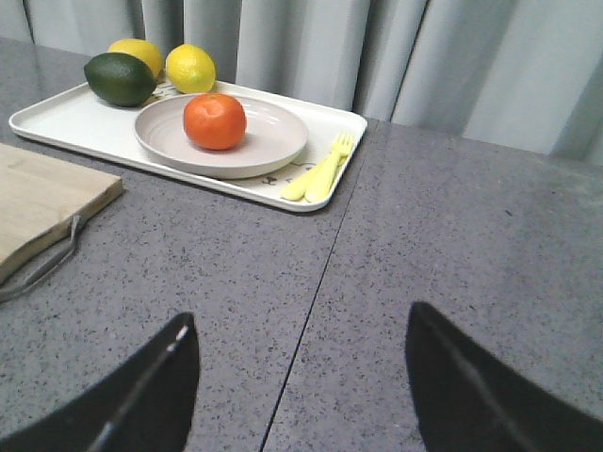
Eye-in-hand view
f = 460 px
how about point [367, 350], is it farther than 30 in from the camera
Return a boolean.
False
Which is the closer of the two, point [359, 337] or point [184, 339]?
point [184, 339]
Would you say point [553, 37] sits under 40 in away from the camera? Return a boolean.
True
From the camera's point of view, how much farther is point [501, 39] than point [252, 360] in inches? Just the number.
11.3
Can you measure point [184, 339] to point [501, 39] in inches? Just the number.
24.2
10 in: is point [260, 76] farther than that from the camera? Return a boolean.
True
